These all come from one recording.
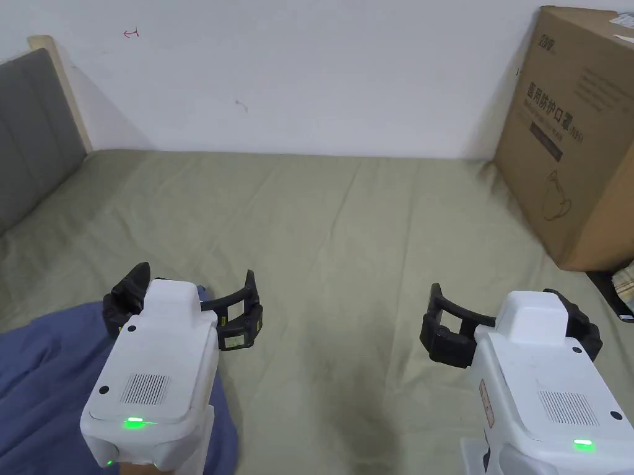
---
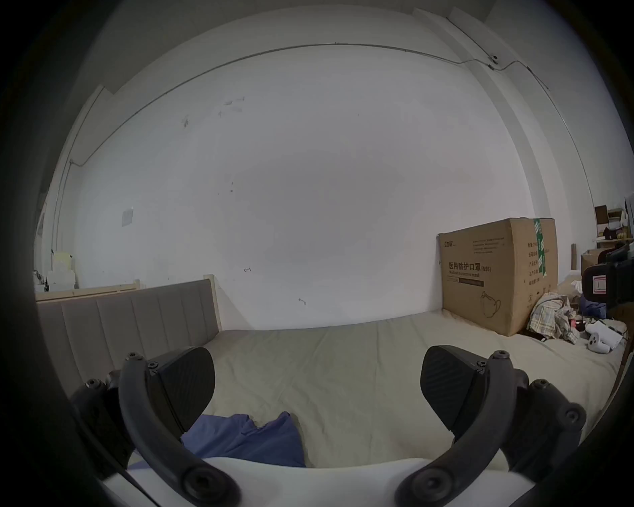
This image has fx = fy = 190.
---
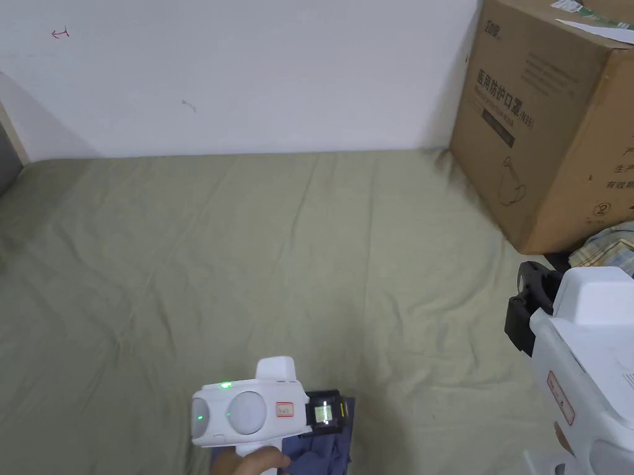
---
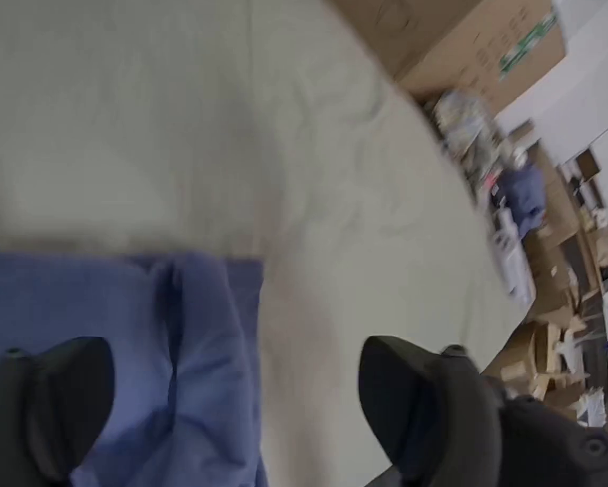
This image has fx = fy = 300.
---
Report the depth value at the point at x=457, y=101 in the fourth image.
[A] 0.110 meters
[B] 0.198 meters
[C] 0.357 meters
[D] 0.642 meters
[D]
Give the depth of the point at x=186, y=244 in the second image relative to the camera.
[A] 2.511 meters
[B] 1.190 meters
[B]
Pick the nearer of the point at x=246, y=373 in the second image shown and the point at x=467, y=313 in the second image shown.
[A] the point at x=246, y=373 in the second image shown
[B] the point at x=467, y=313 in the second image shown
[A]
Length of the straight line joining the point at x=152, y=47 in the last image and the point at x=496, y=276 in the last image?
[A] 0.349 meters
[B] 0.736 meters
[B]
